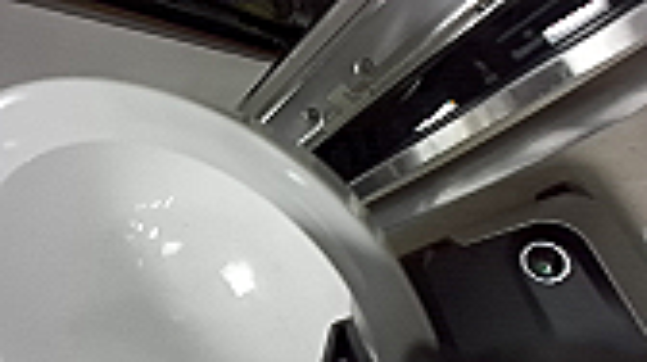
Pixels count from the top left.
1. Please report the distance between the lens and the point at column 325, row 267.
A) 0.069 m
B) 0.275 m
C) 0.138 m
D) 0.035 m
C) 0.138 m
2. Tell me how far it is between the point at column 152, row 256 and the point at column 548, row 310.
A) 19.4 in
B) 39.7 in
A) 19.4 in
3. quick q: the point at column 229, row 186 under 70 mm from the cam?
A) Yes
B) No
B) No
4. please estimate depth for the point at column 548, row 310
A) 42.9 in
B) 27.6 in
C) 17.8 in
C) 17.8 in
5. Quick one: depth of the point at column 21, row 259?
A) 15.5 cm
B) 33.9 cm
A) 15.5 cm
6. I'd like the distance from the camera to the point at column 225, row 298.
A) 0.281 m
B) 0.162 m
B) 0.162 m
